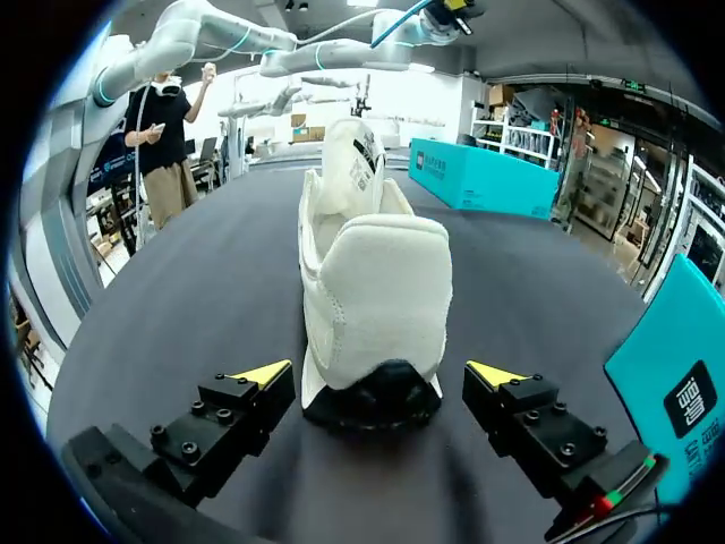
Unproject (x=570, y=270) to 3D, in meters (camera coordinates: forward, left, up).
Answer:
(0.304, -0.316, 0.014)

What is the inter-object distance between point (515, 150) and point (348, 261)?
13.623ft

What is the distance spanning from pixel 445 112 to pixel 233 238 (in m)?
5.216

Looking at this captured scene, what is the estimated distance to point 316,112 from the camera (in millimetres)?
3506

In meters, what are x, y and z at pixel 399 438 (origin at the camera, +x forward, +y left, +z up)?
(0.121, -0.011, -0.096)

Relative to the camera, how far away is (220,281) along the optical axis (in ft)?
0.746

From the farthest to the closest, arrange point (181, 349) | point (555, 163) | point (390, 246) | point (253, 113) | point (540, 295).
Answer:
point (555, 163), point (253, 113), point (540, 295), point (181, 349), point (390, 246)

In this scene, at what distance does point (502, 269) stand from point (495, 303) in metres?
0.080

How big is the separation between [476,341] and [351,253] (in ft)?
0.517

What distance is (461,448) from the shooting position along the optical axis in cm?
11.4

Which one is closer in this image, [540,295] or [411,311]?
[411,311]

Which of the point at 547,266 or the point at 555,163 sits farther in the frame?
the point at 555,163

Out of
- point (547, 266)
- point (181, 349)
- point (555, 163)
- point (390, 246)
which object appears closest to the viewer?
point (390, 246)

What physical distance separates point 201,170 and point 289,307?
7.176 feet

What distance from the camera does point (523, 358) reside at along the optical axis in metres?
0.170

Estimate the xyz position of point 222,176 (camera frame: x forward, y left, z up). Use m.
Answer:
(1.905, 1.635, 1.063)

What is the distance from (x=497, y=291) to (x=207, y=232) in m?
0.451

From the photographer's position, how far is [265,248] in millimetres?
291

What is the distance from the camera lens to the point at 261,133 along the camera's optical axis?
3568 millimetres

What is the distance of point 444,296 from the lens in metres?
0.084

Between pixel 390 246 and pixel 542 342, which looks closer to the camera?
pixel 390 246

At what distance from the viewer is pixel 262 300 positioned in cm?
21.0

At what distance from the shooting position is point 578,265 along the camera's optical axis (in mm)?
323
